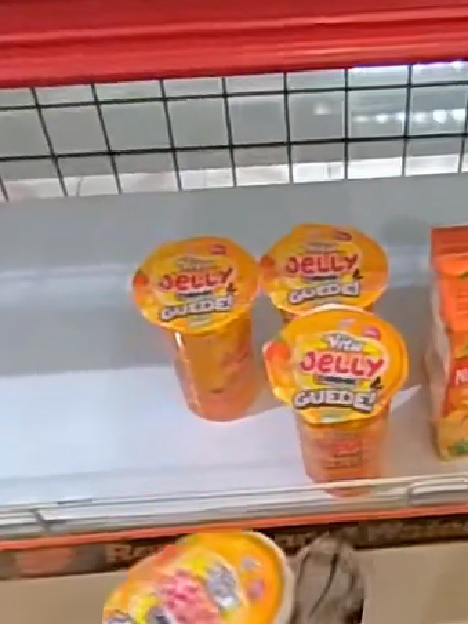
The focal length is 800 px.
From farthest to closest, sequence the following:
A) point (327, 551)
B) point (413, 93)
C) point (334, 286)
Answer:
point (413, 93), point (334, 286), point (327, 551)

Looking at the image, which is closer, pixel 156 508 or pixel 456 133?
pixel 156 508

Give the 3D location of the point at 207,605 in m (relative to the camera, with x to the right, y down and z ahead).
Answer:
(-0.009, 0.106, 0.295)

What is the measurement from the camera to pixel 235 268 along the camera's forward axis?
46.1cm

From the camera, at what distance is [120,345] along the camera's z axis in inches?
23.97

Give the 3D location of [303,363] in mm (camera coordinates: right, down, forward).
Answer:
(36, 26, 409)

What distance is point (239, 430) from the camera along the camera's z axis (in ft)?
1.837

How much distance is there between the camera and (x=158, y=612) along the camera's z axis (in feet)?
0.984

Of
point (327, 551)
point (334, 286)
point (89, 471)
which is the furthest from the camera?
point (89, 471)

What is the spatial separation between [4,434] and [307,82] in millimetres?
349

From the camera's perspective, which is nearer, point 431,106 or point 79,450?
point 79,450

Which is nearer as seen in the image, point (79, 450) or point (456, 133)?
point (79, 450)

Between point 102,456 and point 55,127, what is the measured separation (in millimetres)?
279

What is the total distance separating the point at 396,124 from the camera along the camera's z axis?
2.162 ft

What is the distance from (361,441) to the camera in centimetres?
42.0

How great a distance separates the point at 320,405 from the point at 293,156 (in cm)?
34.3

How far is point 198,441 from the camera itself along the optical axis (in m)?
0.561

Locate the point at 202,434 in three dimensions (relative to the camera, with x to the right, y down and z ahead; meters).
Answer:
(-0.021, 0.084, 0.561)

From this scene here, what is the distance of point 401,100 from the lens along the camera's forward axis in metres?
0.643

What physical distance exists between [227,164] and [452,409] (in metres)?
0.336

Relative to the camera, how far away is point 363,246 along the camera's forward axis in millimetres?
459

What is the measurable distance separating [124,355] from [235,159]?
20.0cm

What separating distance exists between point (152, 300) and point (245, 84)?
266 mm
